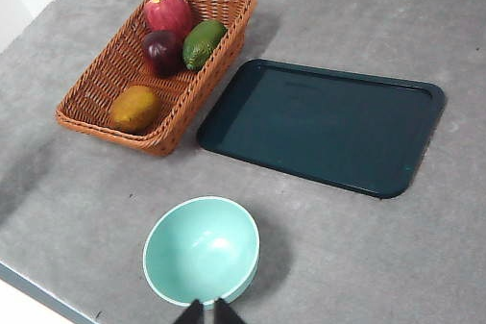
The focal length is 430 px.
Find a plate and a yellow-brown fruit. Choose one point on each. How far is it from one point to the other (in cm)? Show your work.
Plate: pixel (324, 125), depth ≈ 52.3 cm
Yellow-brown fruit: pixel (134, 108), depth ≈ 56.7 cm
Difference in the image plane ≈ 23.7 cm
Depth difference = 56.7 − 52.3 = 4.4 cm
Straight-line distance = √(difference in the image plane² + depth difference²) = √(23.7² + 4.4²) = 24.1 cm
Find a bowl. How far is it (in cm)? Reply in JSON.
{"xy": [201, 249], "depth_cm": 47.7}
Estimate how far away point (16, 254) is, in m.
0.56
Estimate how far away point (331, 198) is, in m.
0.47
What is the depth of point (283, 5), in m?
0.67
